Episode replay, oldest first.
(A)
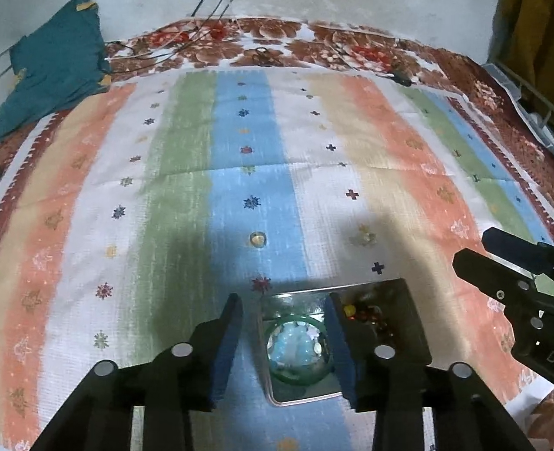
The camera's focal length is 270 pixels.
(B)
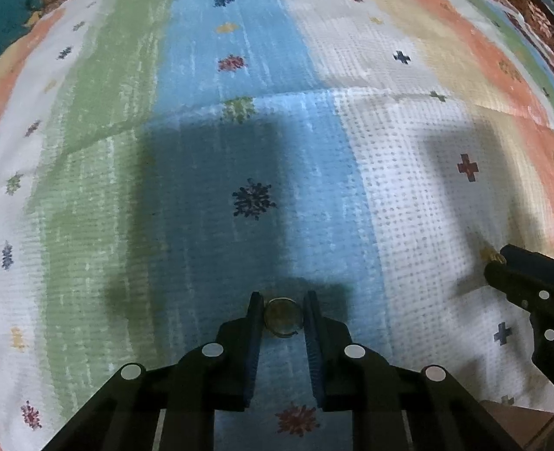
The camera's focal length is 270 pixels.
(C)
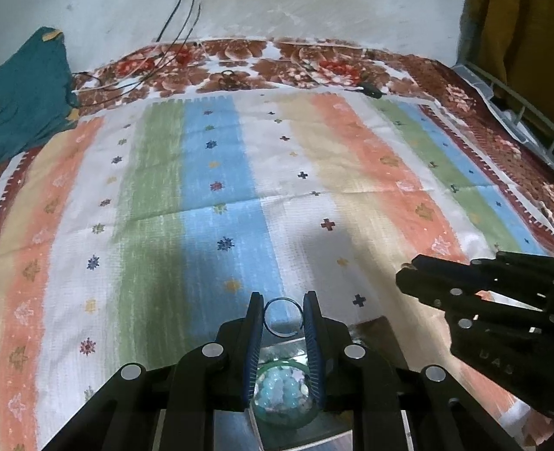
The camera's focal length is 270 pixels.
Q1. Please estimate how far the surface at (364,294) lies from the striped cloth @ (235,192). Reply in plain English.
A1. Straight-line distance, the surface at (364,294) to the striped cloth @ (235,192): 239 mm.

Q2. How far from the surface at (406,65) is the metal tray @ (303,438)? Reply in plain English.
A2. The direct distance between the metal tray @ (303,438) and the surface at (406,65) works out to 1188 mm.

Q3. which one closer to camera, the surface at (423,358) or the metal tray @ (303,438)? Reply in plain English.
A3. In this photo, of the surface at (423,358) and the metal tray @ (303,438), the one closer to the camera is the metal tray @ (303,438).

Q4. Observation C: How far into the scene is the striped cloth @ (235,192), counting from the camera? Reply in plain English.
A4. The distance between the camera and the striped cloth @ (235,192) comes out to 405 mm.

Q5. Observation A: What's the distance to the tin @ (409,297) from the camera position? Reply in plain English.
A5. The camera is separated from the tin @ (409,297) by 223 mm.

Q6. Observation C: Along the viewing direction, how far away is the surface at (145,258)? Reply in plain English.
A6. The surface at (145,258) sits 314 mm from the camera.

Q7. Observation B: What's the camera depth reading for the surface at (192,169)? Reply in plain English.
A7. The surface at (192,169) is at a depth of 143 mm.

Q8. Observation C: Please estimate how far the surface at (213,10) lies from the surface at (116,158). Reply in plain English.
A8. The surface at (213,10) and the surface at (116,158) are 659 mm apart.

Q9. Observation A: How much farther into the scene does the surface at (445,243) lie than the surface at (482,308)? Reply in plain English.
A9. Seen from the camera, the surface at (445,243) lies further off than the surface at (482,308) by about 65 mm.

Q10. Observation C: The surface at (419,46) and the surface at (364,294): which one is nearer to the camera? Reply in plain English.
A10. Of the surface at (419,46) and the surface at (364,294), the camera is closer to the surface at (364,294).

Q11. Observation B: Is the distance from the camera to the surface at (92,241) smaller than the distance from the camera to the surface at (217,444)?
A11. No.

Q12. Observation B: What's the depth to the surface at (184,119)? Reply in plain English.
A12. From the lens, the surface at (184,119) is about 151 mm away.

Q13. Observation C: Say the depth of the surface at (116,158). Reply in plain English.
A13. The surface at (116,158) lies at roughly 441 mm from the camera.

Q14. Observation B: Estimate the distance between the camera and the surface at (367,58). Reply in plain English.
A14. The z-distance from the camera to the surface at (367,58) is 173 mm.

